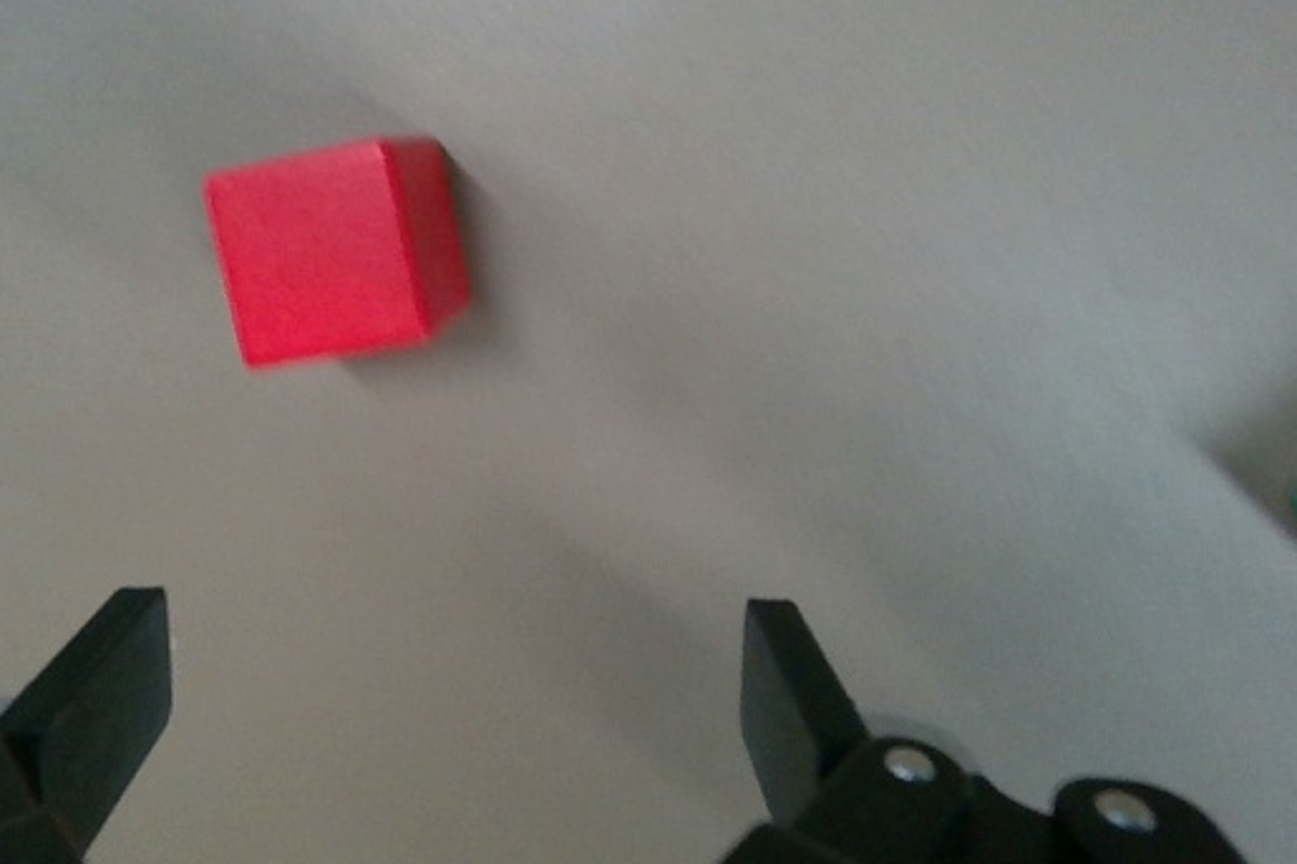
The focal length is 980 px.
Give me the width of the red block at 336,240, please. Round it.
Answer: 6 cm
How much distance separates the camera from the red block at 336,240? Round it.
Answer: 24 cm
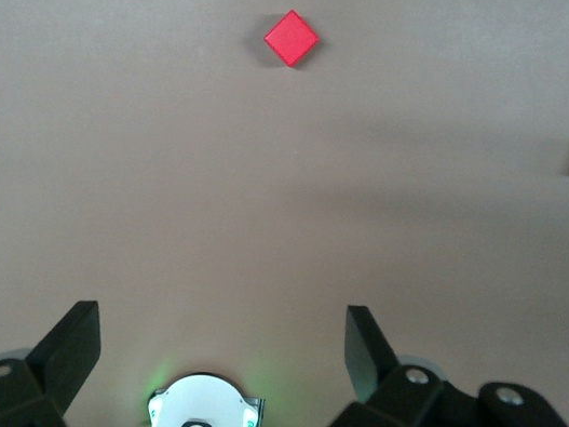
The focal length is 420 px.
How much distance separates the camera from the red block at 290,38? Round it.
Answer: 51 cm
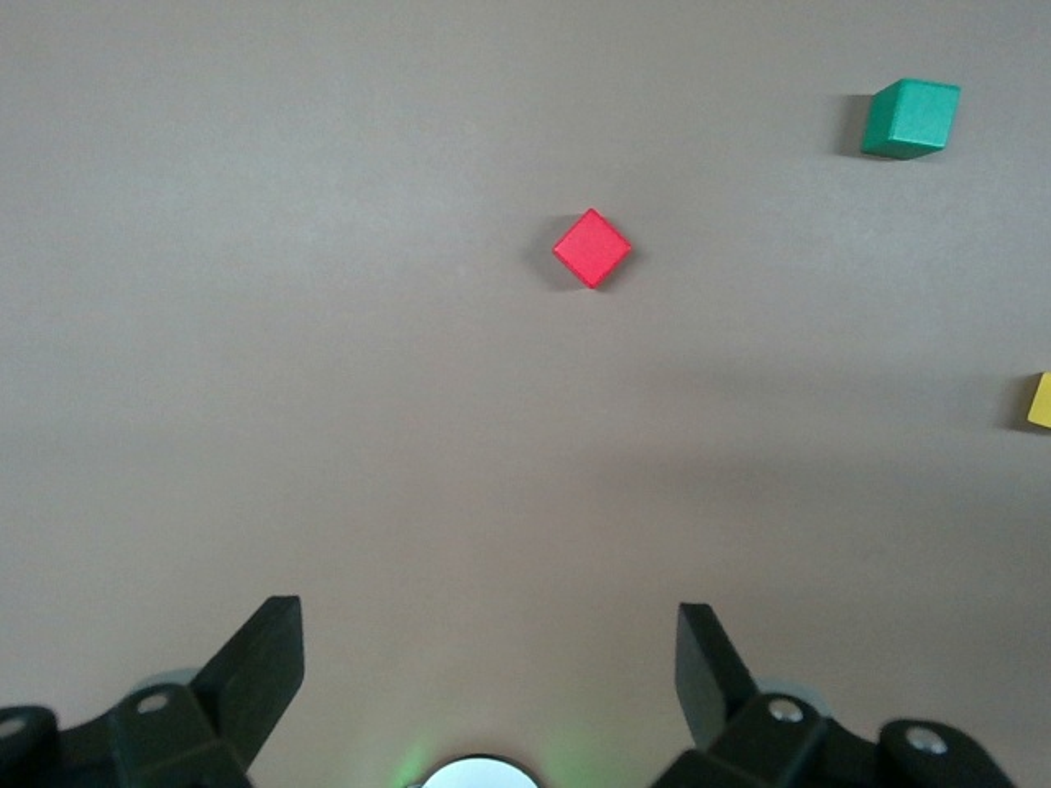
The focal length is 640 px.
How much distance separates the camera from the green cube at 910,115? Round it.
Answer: 52 cm
